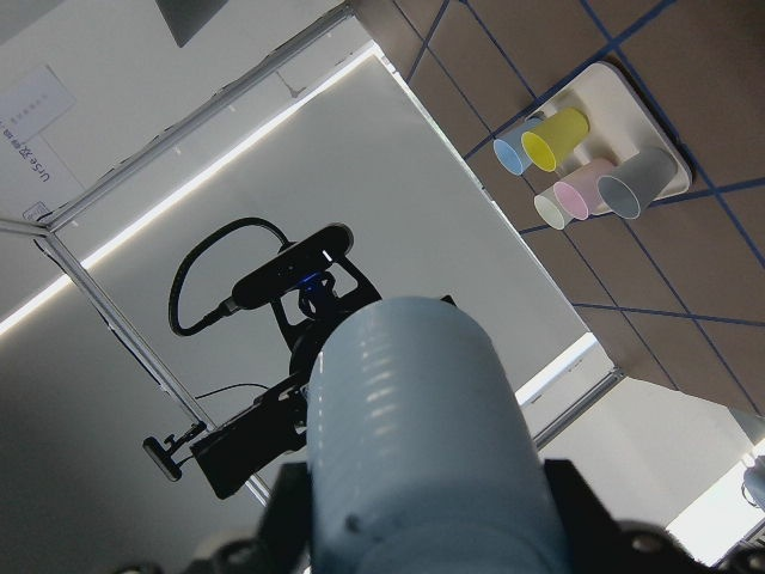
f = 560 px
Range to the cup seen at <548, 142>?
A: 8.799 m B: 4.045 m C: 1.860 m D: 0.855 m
D: 0.855 m
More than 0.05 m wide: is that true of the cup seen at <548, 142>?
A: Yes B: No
A: Yes
